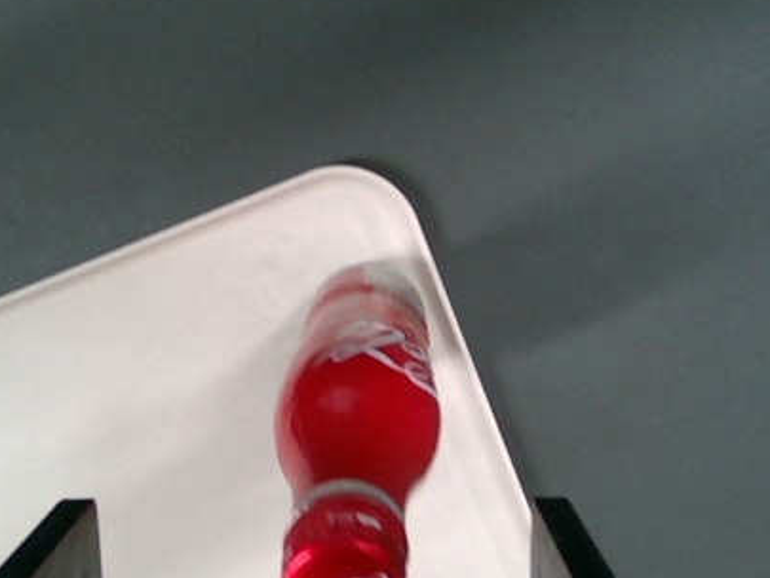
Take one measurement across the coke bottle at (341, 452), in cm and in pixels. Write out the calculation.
Actual span: about 4.8 cm
Opposite edges: (277, 438), (427, 472)
Apparent span = sqrt((427 - 277)^2 + (472 - 438)^2) = 154 px
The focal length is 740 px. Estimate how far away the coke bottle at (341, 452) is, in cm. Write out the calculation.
Depth = focal length * actual span / apparent span = 740 * 4.8 / 154 = 23.1 cm
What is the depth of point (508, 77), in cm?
30.8
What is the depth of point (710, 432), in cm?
34.2
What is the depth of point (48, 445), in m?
0.35
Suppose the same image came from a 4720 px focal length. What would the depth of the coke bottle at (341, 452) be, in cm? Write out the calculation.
Depth = focal length * actual span / apparent span = 4720 * 4.8 / 154 = 147.1 cm
